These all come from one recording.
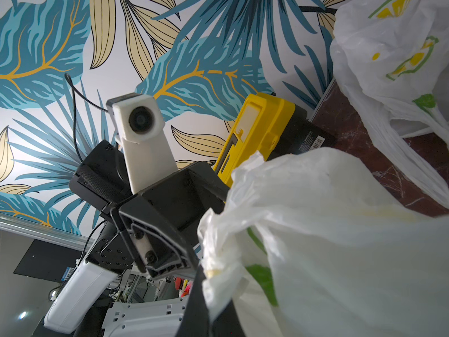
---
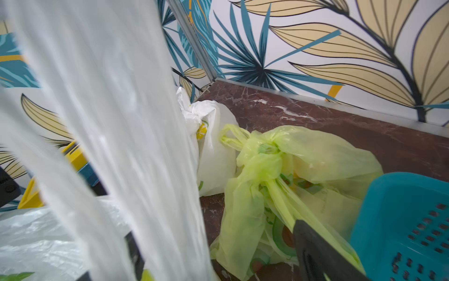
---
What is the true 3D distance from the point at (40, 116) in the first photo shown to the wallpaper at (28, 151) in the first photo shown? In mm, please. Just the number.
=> 113
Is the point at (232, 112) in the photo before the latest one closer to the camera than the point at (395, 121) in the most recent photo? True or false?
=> False
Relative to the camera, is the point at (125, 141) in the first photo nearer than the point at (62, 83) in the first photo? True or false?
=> True
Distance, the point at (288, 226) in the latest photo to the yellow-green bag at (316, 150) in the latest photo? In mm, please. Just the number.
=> 91
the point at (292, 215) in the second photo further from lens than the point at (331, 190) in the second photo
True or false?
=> False
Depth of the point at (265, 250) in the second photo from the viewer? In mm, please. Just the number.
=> 227
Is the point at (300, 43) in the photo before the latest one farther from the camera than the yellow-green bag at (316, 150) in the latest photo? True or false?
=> True
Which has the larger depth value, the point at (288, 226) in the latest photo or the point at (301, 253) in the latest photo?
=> point at (288, 226) in the latest photo
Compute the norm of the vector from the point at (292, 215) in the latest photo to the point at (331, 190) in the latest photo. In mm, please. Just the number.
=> 77
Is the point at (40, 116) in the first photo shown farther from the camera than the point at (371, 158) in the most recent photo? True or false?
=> True
